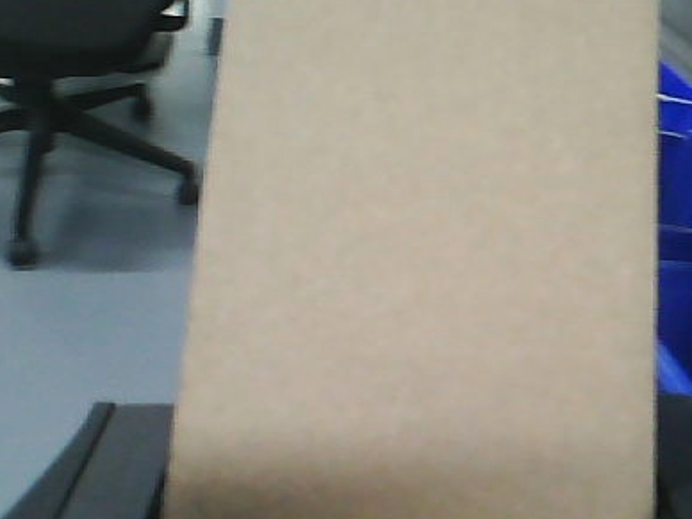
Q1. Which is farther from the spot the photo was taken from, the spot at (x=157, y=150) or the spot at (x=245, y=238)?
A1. spot at (x=157, y=150)

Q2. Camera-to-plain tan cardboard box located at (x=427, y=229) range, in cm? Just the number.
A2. 8.5

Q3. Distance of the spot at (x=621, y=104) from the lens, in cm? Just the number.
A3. 8.7

